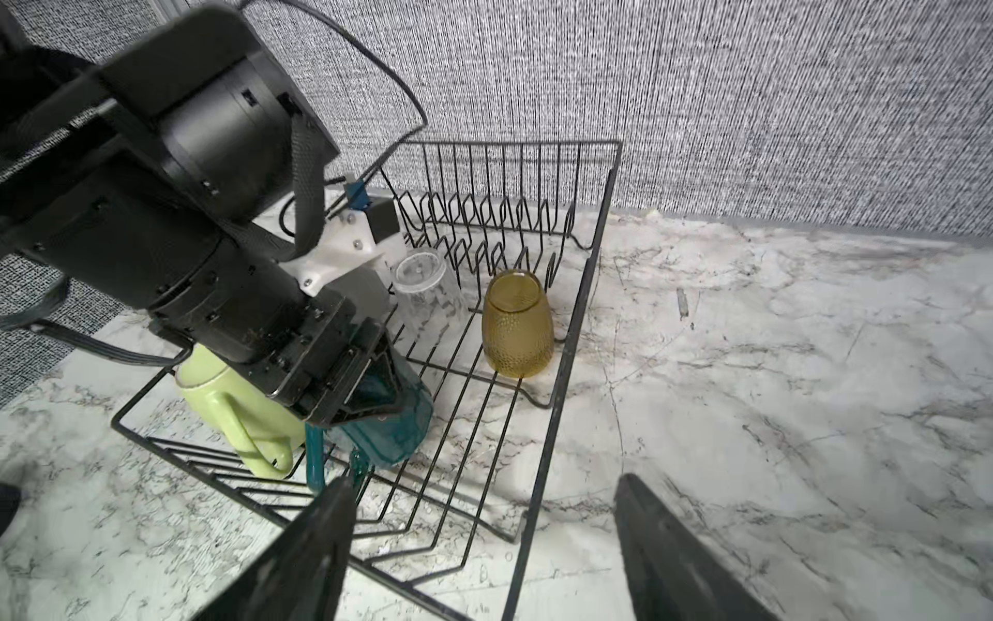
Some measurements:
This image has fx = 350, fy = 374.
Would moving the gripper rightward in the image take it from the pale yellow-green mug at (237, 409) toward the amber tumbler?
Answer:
yes
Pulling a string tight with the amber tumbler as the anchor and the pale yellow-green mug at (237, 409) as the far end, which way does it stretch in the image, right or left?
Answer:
left
